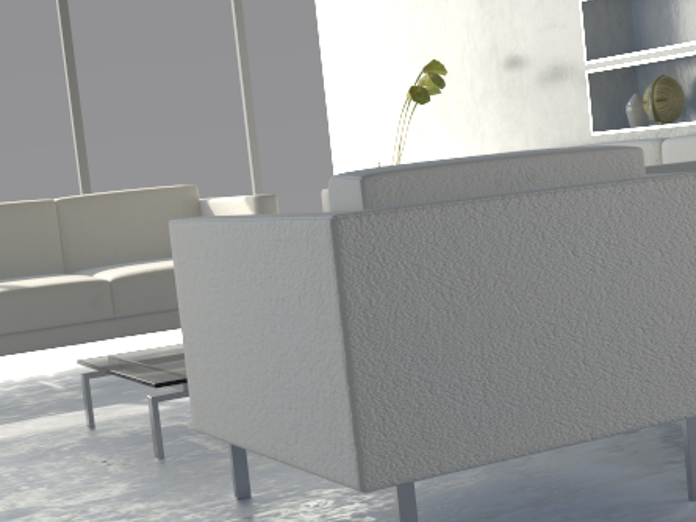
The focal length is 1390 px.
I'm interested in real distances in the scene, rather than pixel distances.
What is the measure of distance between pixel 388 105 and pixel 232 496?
3568 mm

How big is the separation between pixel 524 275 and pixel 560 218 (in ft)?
0.39

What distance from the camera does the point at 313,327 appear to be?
2253mm

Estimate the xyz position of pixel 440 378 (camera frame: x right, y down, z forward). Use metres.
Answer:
(0.15, 0.19, 2.22)

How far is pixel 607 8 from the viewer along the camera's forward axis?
4.91 m

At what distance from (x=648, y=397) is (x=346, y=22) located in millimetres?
4408

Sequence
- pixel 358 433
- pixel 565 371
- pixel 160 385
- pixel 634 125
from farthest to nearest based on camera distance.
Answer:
pixel 634 125, pixel 160 385, pixel 565 371, pixel 358 433

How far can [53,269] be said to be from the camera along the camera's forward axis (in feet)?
17.7

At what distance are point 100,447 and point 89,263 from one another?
1.86 m

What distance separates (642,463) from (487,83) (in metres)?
2.92

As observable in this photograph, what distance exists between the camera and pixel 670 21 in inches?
188

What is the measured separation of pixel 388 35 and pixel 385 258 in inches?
163

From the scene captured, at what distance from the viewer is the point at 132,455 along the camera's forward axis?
352 centimetres

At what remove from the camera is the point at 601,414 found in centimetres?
236

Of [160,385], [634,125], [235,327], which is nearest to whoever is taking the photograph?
[235,327]

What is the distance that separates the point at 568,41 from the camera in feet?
16.3

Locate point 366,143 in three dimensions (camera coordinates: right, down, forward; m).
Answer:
(0.09, -0.55, 6.53)

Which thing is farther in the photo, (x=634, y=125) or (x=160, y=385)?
(x=634, y=125)

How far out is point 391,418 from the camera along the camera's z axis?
7.16ft

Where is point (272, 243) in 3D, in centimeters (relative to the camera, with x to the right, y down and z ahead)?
(-13, -3, 236)

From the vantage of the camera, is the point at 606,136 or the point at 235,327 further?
the point at 606,136

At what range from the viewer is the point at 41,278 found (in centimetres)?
496

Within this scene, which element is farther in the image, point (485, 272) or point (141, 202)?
point (141, 202)
